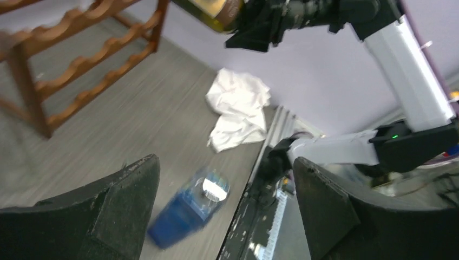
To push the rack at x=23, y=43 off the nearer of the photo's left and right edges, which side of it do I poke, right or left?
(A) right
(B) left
(A)

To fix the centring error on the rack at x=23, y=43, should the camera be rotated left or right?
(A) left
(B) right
(A)

